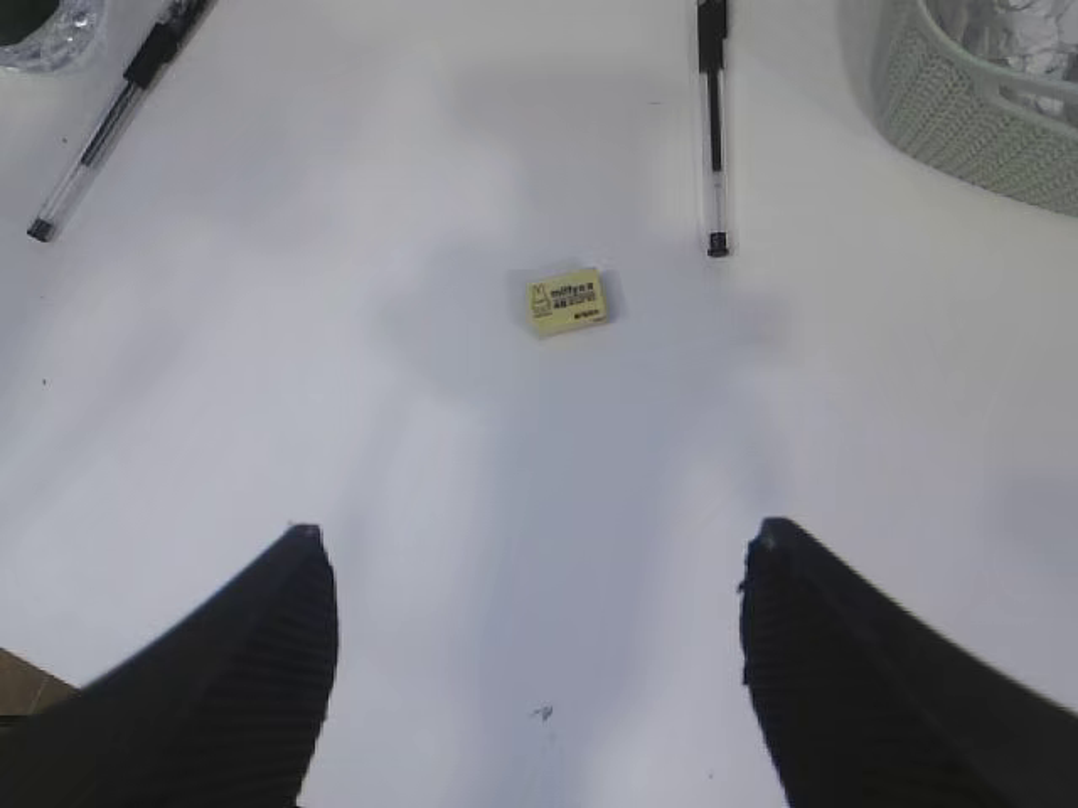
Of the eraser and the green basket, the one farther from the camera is the eraser.
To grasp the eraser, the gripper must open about 1 inch.
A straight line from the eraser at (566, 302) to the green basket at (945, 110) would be 6 inches long.
